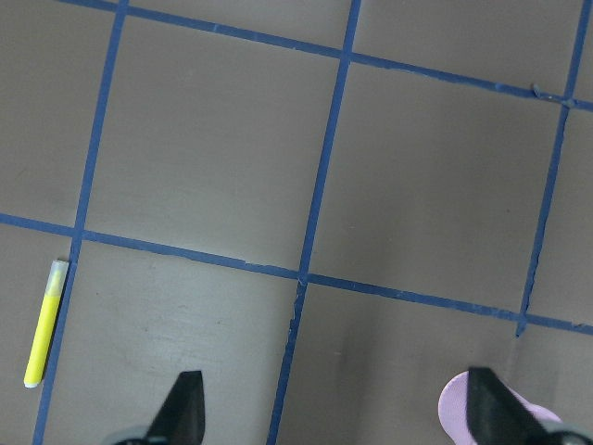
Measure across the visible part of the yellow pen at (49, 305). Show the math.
True span: about 13.3 cm
Endpoints: (30, 387), (60, 261)
Apparent span = sqrt((60 - 30)^2 + (387 - 261)^2) = 130 px
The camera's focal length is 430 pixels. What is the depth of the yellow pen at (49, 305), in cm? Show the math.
Distance from the camera = focal length * true span / apparent span = 430 * 13.3 / 130 = 44.0 cm
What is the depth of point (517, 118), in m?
0.465
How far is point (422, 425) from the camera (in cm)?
46.3
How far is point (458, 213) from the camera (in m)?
0.463
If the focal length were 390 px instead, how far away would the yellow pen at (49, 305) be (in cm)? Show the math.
Distance from the camera = focal length * true span / apparent span = 390 * 13.3 / 130 = 39.9 cm
